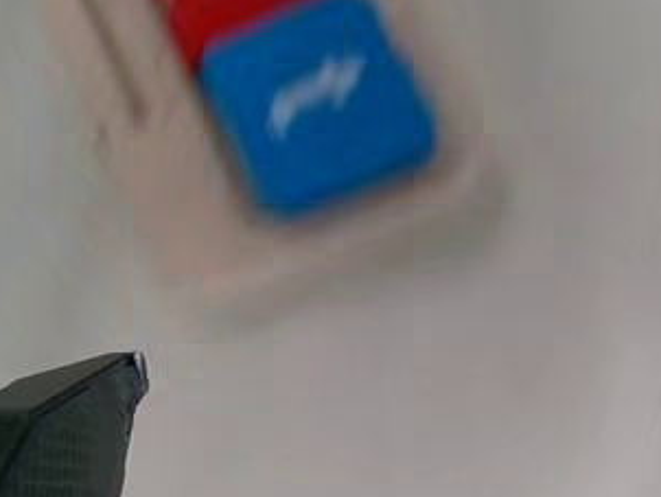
* **camera range to the spot at pixel <132, 51>:** 0.193 meters
* **sensor-to-spot at pixel <602, 360> distance:** 0.164 meters
* **Distance (the spot at pixel <79, 44>, the spot at pixel <602, 360>):** 0.128 meters
* **viewer distance to the spot at pixel <176, 101>:** 0.188 meters
* **closer: the spot at pixel <79, 44> or the spot at pixel <73, 491>:** the spot at pixel <73, 491>
